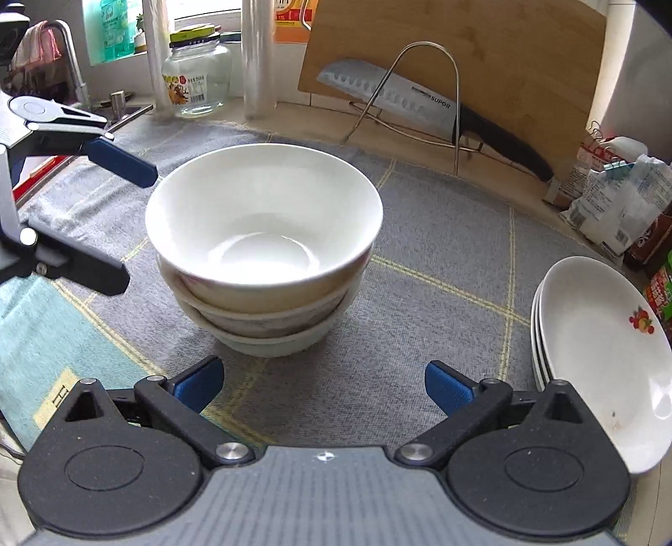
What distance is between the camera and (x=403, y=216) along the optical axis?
27.6 centimetres

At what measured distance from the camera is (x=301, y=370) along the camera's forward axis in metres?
0.182

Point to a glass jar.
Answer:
(195,76)

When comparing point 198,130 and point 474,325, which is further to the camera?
point 198,130

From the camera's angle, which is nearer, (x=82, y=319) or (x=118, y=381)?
(x=118, y=381)

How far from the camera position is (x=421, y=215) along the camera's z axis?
27.8cm

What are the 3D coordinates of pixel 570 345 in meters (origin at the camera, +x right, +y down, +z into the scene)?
(0.186, 0.044, 0.180)

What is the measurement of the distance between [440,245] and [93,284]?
0.250 m

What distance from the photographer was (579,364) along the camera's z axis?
0.171 metres

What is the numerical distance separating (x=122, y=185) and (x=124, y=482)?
1.153 feet

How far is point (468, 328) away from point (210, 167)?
20.0cm

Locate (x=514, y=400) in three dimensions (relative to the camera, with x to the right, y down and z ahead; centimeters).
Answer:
(5.7, 3.4, 7.7)

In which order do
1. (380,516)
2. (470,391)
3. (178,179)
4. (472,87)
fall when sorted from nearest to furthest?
(380,516) → (470,391) → (178,179) → (472,87)

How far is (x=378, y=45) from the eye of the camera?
27.9 centimetres

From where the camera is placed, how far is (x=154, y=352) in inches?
7.06

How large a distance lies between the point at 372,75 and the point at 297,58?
17.3cm

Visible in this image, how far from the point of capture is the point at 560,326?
0.612 feet

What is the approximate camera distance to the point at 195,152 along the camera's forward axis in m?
0.323
